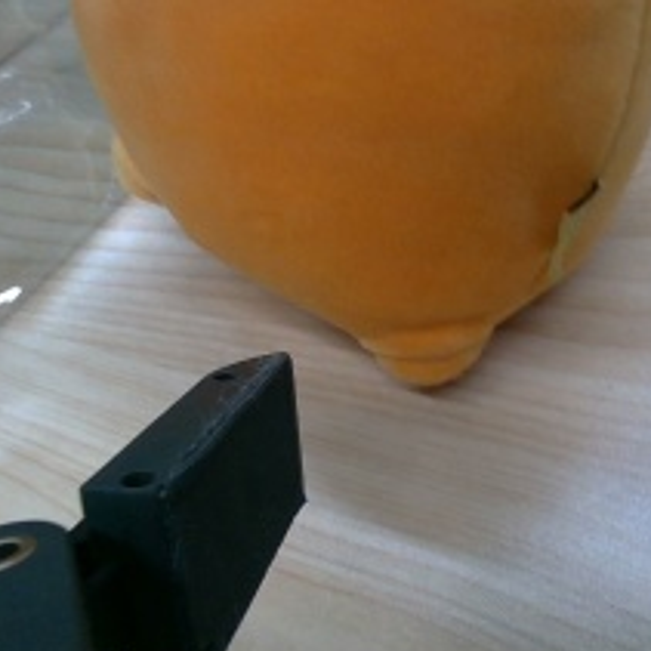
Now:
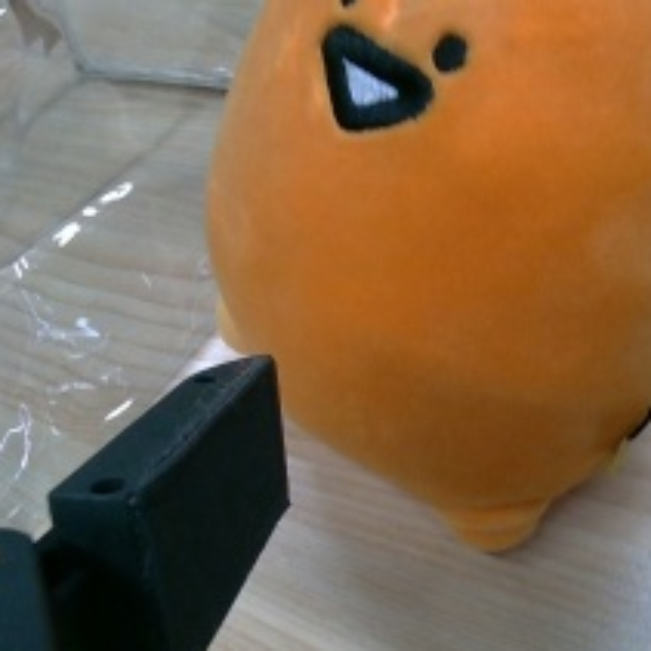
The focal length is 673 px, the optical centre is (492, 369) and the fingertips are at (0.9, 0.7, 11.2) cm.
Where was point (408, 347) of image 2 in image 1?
[300, 92]
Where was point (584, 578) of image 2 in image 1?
[536, 413]
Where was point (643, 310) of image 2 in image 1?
[574, 23]
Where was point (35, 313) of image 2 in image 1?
out of view
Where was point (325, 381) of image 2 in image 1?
[222, 159]
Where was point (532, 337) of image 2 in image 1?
[443, 67]
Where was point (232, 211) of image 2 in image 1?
out of view
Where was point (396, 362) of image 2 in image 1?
[288, 115]
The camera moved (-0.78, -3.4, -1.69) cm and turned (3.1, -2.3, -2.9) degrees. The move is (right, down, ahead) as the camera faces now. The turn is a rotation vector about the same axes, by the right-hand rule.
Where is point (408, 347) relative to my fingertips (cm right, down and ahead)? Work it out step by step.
Match in image 1: (300, 92)
Lens distortion: small
Without the rotation = (300, 92) rotated by (-3.1, 2.3, 2.9) degrees = (345, 128)
Disparity in y = 128 - 347 = -219 px
Pixels from centre = 128 - 369 = -241 px
Depth = (focal length * move down - pixels from centre * move ahead) / disparity = (673 * (-3.4) - (-241) * (-1.69)) / (-219) = (-2288.2 - 407.29) / (-219) = -2695.49 / (-219) = 12.3 cm
Right of the camera = (x - centre x) * depth / focal length = (408 - 492) * 12.3 / 673 = -1.5 cm
Down from the camera = (y - centre y) * depth / focal length = (347 - 369) * 12.3 / 673 = -0.4 cm
From the fingertips = (right, down, depth) - fingertips = (-1.5, -0.4, 12.3) - (0.9, 0.7, 11.2) = (-2.4, -1.1, 1.1) cm
Is that point where the fingertips would close? maybe
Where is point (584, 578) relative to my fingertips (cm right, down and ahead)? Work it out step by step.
Match in image 1: (536, 413)
Lens distortion: small
Without the rotation = (536, 413) rotated by (-3.1, 2.3, 2.9) degrees = (560, 453)
Disparity in y = 453 - 578 = -125 px
Pixels from centre = 453 - 369 = 84 px
Depth = (focal length * move down - pixels from centre * move ahead) / disparity = (673 * (-3.4) - 84 * (-1.69)) / (-125) = (-2288.2 - (-141.96)) / (-125) = -2146.24 / (-125) = 17.2 cm
Right of the camera = (x - centre x) * depth / focal length = (584 - 492) * 17.2 / 673 = 2.4 cm
Down from the camera = (y - centre y) * depth / focal length = (578 - 369) * 17.2 / 673 = 5.3 cm
From the fingertips = (right, down, depth) - fingertips = (2.4, 5.3, 17.2) - (0.9, 0.7, 11.2) = (1.5, 4.6, 6.0) cm
Is that point where the fingertips would close? no
